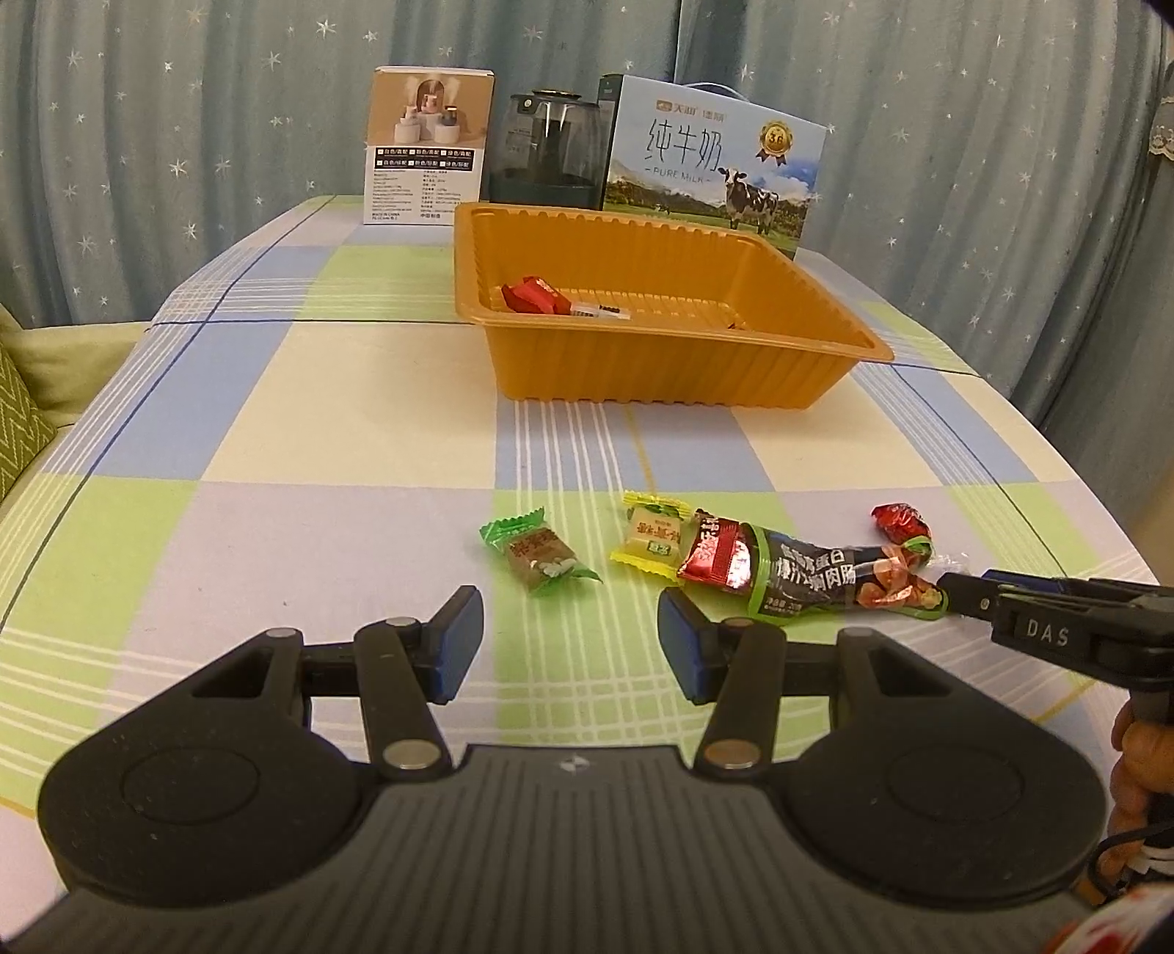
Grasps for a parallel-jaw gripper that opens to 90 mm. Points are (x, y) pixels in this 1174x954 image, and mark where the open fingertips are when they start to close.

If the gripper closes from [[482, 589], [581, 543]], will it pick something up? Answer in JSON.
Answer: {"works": true}

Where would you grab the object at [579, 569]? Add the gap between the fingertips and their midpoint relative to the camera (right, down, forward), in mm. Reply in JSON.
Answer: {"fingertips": [[484, 586], [577, 542]], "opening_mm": 46, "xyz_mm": [-16, 40, 217]}

